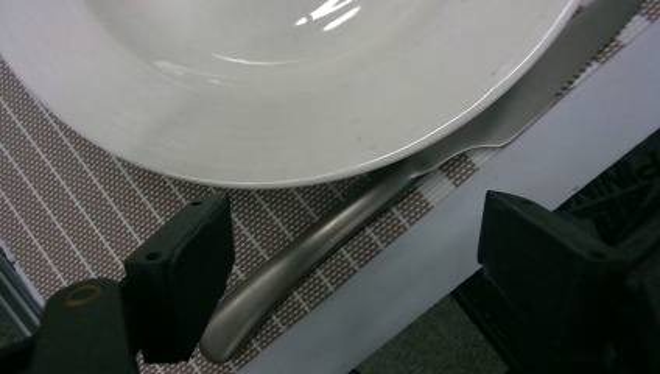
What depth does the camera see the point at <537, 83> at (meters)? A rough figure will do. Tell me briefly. It's 0.13 m away.
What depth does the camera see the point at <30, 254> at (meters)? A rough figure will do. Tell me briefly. It's 0.14 m away.
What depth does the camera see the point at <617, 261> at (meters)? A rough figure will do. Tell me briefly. It's 0.06 m away.
